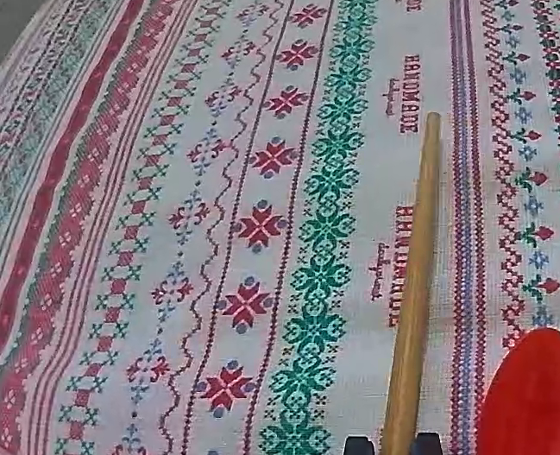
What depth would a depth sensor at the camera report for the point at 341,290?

I'd estimate 155 millimeters.

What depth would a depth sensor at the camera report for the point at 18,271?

I'd estimate 228 millimeters.

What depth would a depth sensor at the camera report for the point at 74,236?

I'd estimate 222 millimeters.

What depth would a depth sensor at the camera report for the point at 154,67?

I'd estimate 263 millimeters.

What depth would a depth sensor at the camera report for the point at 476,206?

I'd estimate 152 millimeters.

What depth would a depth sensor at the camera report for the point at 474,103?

I'd estimate 173 millimeters.

